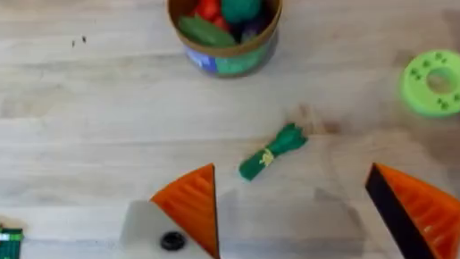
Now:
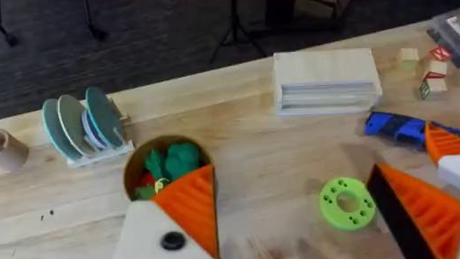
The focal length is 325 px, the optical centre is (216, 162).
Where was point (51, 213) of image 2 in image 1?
[83, 40]
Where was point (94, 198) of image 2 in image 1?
[132, 32]
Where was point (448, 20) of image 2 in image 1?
out of view
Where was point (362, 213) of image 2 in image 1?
[456, 98]
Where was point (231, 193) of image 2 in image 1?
[293, 50]
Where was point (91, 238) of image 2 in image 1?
[124, 75]
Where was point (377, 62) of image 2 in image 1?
out of view
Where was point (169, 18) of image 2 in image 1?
out of view
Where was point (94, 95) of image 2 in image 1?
out of view
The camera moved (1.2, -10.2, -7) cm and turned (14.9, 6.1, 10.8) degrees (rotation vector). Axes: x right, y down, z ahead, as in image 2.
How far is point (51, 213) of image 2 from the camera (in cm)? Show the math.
Match in image 1: (83, 40)
Lens distortion: small
Corrected for the turn = (83, 40) rotated by (-14.9, -6.1, -10.8) degrees = (36, 155)
Parallax in y = 155 − 213 = -58 px
Pixels from centre = 155 − 162 = -7 px
Depth = (focal length × move down − pixels from centre × move ahead) / parallax = (325 × (-10.2) − (-7) × (-7)) / (-58) = (-3315 − 49) / (-58) = -3364 / (-58) = 58.0 cm
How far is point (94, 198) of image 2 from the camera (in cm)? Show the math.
Match in image 1: (132, 32)
Lens distortion: small
Corrected for the turn = (132, 32) rotated by (-14.9, -6.1, -10.8) degrees = (85, 140)
Parallax in y = 140 − 198 = -58 px
Pixels from centre = 140 − 162 = -22 px
Depth = (focal length × move down − pixels from centre × move ahead) / parallax = (325 × (-10.2) − (-22) × (-7)) / (-58) = (-3315 − 154) / (-58) = -3469 / (-58) = 59.8 cm
